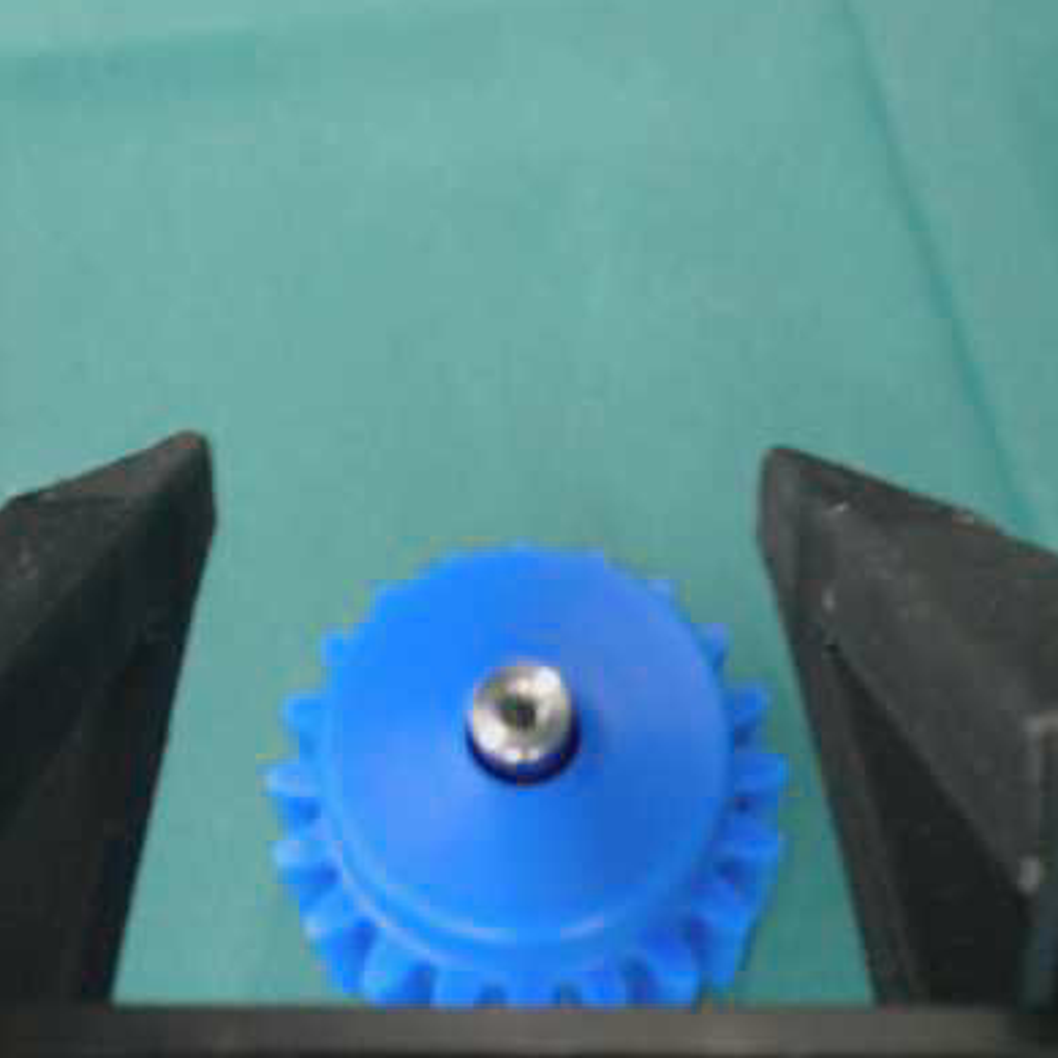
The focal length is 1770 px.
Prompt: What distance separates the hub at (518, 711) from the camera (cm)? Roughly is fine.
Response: approximately 20 centimeters

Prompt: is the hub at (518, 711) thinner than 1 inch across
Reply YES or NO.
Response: YES

